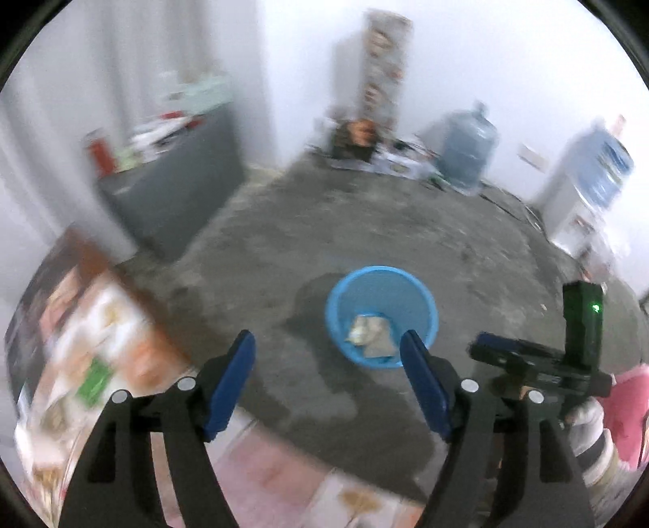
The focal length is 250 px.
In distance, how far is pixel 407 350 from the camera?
0.340 ft

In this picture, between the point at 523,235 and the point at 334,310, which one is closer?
the point at 334,310

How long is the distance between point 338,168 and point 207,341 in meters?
0.97

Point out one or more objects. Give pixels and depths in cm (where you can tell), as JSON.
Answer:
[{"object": "blue plastic waste basket", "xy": [348, 292], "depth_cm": 61.9}, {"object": "grey cabinet", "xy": [178, 178], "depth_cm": 71.2}, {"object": "patterned cloth", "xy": [84, 357]}, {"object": "dispenser", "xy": [583, 195]}]

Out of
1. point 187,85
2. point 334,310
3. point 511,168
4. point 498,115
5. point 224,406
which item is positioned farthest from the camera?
point 511,168

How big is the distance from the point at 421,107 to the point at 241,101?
2.888 ft

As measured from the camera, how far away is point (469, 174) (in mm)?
1016

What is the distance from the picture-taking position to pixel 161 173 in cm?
63.3

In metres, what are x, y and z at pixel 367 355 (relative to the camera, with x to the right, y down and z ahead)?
(0.125, 0.239, 0.688)

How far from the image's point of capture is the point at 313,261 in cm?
86.8

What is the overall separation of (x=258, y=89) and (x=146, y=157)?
1.700 ft

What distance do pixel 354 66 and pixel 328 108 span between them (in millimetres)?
312

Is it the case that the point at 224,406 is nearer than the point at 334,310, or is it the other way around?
the point at 224,406

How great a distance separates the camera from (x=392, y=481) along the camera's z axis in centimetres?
49.2

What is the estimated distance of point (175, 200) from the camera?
2.419 ft

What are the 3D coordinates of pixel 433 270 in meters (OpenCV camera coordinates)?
(0.396, -0.011, 0.850)

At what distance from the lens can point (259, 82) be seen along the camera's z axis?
753 millimetres

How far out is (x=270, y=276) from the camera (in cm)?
83.3
